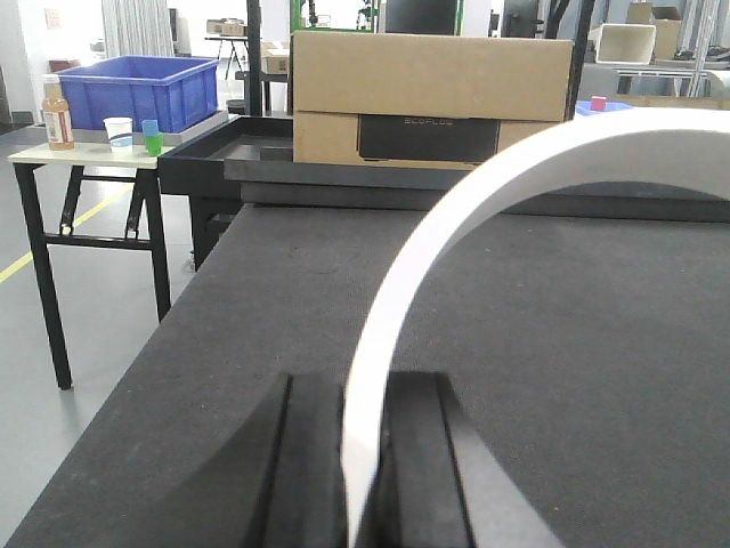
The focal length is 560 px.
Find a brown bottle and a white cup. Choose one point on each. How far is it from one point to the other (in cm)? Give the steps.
Brown bottle: at (57, 113), depth ≈ 152.4 cm
White cup: at (119, 133), depth ≈ 152.0 cm
Offset in the image plane ≈ 17.3 cm
Depth offset = 152.4 - 152.0 = 0.4 cm
Total distance = √(offset in the image plane² + depth offset²) = √(17.3² + 0.4²) = 17.3 cm
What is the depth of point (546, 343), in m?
0.609
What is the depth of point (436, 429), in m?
0.085
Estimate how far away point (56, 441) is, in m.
1.632
